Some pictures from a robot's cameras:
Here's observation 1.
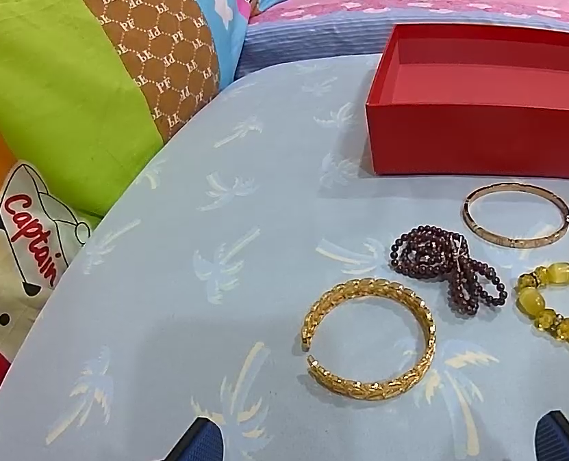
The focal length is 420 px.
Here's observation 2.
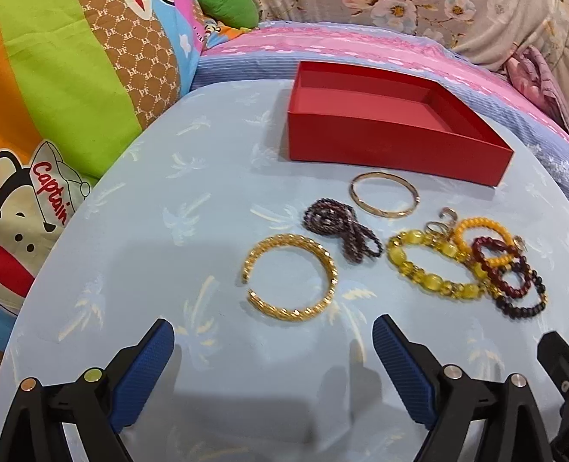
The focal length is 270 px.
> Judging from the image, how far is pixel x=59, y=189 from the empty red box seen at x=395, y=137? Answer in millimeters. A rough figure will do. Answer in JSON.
{"result_mm": 363}
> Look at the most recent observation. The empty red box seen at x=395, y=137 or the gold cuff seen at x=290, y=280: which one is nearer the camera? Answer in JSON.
{"result": "gold cuff"}
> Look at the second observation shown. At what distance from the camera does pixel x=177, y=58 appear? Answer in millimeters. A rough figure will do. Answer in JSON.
{"result_mm": 365}
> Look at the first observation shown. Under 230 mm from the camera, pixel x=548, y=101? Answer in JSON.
{"result": false}
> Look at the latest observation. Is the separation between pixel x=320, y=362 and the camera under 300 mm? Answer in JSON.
{"result": true}
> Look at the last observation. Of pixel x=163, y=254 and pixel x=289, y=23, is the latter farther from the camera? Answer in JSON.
{"result": true}
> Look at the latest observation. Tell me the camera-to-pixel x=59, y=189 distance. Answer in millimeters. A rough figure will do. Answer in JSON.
{"result_mm": 224}
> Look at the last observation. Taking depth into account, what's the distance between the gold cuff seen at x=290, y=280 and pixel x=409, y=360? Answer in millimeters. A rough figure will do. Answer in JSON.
{"result_mm": 93}
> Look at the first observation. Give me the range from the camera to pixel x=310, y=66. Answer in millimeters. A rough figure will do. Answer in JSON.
{"result_mm": 485}
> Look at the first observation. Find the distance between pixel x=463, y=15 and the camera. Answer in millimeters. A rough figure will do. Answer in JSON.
{"result_mm": 476}
